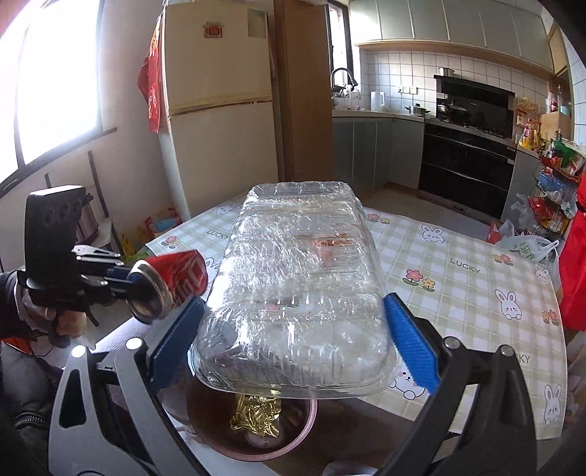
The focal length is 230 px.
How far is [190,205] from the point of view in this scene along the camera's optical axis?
836 mm

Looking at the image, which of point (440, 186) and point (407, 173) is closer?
point (440, 186)

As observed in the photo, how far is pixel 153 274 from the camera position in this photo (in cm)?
17.4

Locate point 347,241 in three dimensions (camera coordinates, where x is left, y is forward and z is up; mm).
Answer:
(-33, 136, -4)

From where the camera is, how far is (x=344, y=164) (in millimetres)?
1510

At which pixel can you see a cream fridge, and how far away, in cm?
[220, 121], 77.5 cm

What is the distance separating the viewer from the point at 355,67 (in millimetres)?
2104

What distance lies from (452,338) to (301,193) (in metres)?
0.15

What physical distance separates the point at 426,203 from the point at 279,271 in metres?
2.17

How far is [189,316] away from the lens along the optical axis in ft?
0.30

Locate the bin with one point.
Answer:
(253, 436)

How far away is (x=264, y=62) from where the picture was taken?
0.77 meters

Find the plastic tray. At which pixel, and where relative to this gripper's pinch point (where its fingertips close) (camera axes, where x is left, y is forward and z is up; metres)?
[297, 289], offset (-0.001, -0.019, 0.009)

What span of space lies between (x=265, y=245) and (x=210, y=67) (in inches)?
34.19

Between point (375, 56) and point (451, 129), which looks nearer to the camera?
point (451, 129)

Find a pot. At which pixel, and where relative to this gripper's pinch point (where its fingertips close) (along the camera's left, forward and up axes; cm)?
(418,109), offset (-134.2, 175.6, 138.8)

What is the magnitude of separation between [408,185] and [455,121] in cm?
84.1

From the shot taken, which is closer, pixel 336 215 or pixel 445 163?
pixel 336 215

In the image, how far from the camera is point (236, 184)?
3.068 feet

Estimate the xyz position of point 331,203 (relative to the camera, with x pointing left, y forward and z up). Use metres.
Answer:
(-0.029, 0.172, 0.024)

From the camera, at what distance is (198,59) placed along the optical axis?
23.34 inches
